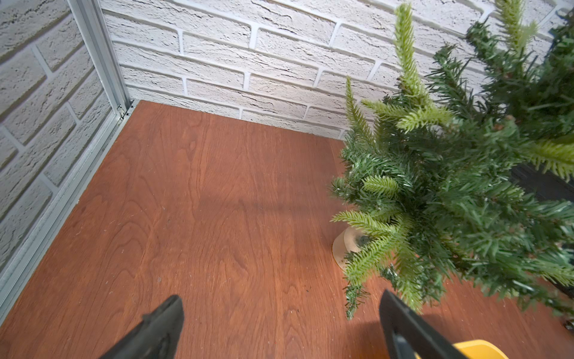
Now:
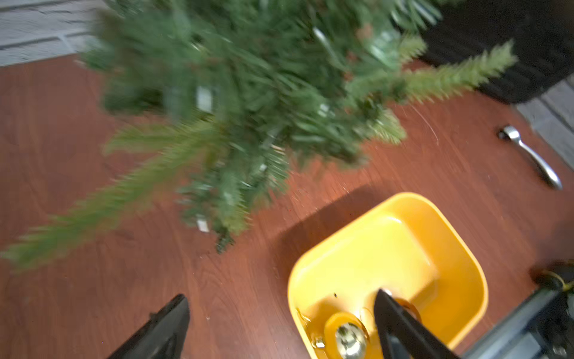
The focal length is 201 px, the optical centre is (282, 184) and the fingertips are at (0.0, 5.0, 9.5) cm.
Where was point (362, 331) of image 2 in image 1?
out of view
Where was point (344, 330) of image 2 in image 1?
out of view
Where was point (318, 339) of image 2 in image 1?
out of view
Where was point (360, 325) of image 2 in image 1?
out of view
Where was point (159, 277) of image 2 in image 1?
[256, 313]
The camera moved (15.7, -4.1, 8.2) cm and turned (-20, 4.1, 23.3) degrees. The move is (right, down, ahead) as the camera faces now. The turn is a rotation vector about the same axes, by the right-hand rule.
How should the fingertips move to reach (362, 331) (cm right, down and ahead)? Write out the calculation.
In image 1: out of view, so can't triangulate
Depth ≈ 24.4 cm
Right of the camera ≈ 9.7 cm
Down from the camera ≈ 16.6 cm
From the fingertips = (right, down, depth) − fingertips = (9.7, 16.6, 24.4) − (0.0, 5.0, 9.5) = (9.7, 11.6, 14.9) cm
Between the fingers? no
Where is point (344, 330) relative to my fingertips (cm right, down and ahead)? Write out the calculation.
In image 1: out of view, so can't triangulate
Depth ≈ 24.5 cm
Right of the camera ≈ 7.5 cm
Down from the camera ≈ 16.6 cm
From the fingertips = (right, down, depth) − fingertips = (7.5, 16.6, 24.5) − (0.0, 5.0, 9.5) = (7.5, 11.6, 15.0) cm
Between the fingers? no
